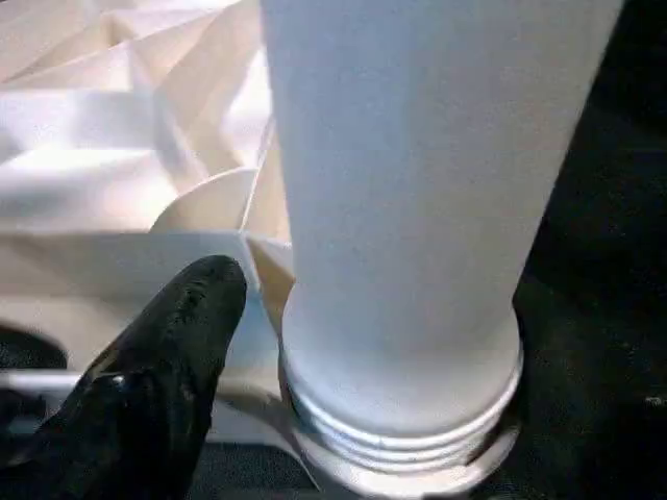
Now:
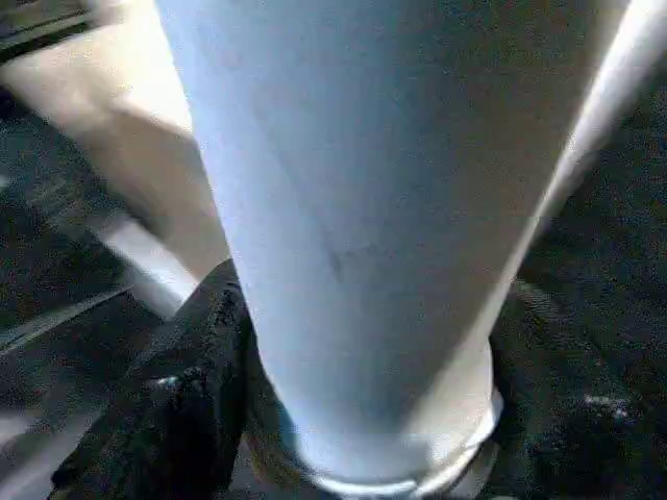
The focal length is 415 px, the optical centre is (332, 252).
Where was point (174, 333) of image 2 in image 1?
on the gripper
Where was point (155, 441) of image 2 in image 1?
on the gripper
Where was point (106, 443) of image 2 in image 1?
on the gripper
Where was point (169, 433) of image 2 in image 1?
on the gripper
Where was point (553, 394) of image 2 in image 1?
on the gripper
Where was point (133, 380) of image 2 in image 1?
on the gripper
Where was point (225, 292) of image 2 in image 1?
on the gripper
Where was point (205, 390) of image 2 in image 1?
on the gripper
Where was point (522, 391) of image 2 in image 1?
on the gripper
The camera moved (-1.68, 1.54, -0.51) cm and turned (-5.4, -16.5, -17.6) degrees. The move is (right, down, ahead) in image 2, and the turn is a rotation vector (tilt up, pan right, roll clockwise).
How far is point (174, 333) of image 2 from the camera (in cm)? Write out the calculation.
In image 1: it moves with the camera, so can't triangulate
Estimated depth ≈ 7.4 cm
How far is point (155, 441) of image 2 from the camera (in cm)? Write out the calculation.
In image 1: it moves with the camera, so can't triangulate
Estimated depth ≈ 6.1 cm
